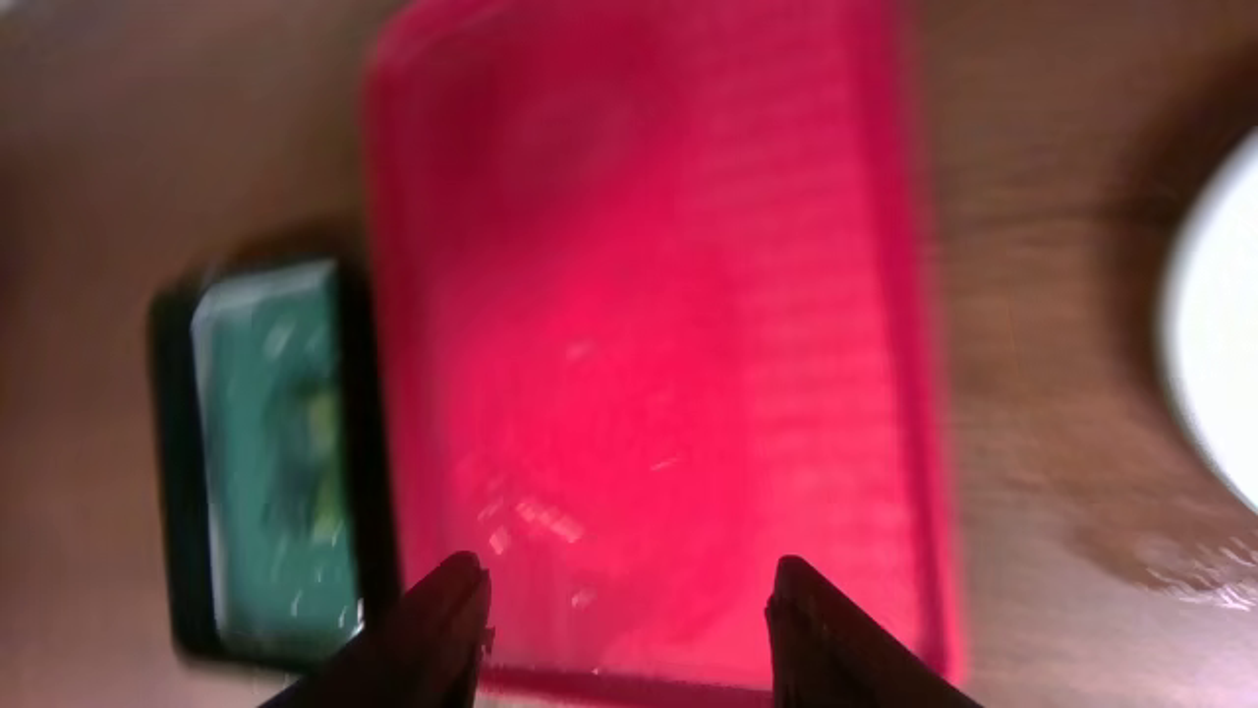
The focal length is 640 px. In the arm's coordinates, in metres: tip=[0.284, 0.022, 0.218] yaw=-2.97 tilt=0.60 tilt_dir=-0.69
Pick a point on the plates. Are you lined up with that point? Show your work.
Plates: at (1225, 323)
Going straight down, the gripper lands at: (821, 434)
Gap right in the image ~ 0.148 m
Gap up in the image ~ 0.050 m
Image right, in the arm's axes = (cos(yaw), sin(yaw)) = (cos(-2.97), sin(-2.97)) = (-0.985, -0.171)
Image up, in the arm's axes = (-sin(yaw), cos(yaw)) = (0.171, -0.985)
Move = gap right * image right + gap up * image up = 0.148 * (-0.985, -0.171) + 0.050 * (0.171, -0.985) = (-0.137, -0.075) m
Goal = tip + move = (0.284, 0.022) + (-0.137, -0.075) = (0.147, -0.053) m
Length of the move = sqrt((-0.137)**2 + (-0.075)**2) = 0.156 m
Lined up (within 0.02 m)? 0.156 >= 0.02, so no
